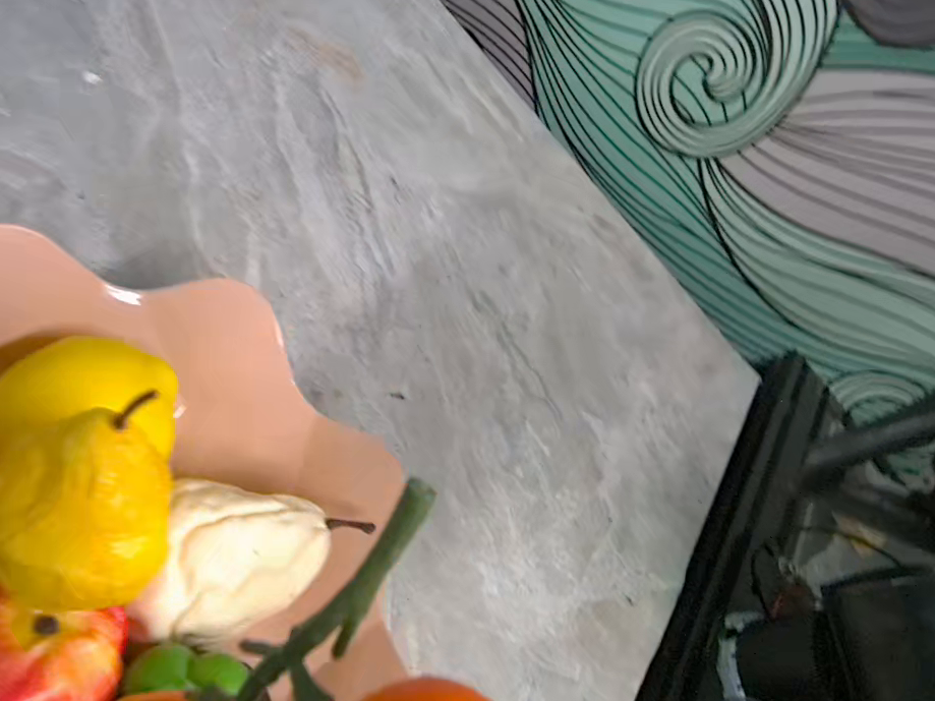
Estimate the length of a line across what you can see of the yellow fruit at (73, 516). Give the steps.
Physical size: about 5.0 cm
Opposite edges: (59, 425), (88, 609)
Apparent size = sqrt((88 - 59)^2 + (609 - 425)^2) = 186 px
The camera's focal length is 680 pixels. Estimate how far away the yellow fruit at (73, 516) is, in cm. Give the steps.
Distance from the camera = focal length * physical size / apparent size = 680 * 5.0 / 186 = 18.3 cm
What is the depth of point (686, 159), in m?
0.60
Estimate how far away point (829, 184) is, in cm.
54.9
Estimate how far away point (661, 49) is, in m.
0.56
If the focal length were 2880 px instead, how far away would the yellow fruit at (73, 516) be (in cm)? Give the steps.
Distance from the camera = focal length * physical size / apparent size = 2880 * 5.0 / 186 = 77.4 cm
